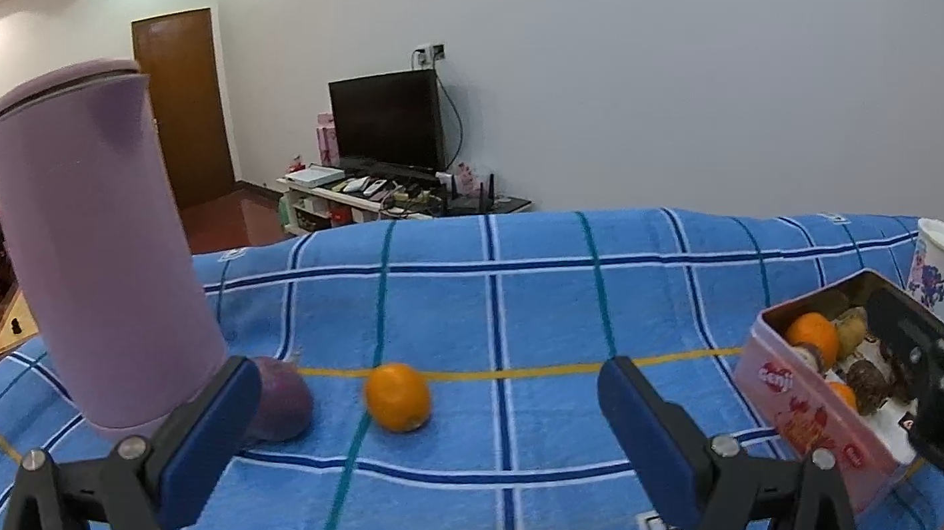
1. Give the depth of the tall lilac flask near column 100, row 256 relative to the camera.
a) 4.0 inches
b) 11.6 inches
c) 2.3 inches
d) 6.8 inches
d
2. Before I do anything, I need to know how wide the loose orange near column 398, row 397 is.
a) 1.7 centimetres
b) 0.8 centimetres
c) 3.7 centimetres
c
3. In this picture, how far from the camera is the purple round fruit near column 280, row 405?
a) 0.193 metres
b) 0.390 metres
a
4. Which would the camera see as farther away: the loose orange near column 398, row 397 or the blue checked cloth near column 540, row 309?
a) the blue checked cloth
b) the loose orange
a
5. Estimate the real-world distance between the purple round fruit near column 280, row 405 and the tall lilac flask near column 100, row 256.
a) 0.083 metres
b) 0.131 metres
b
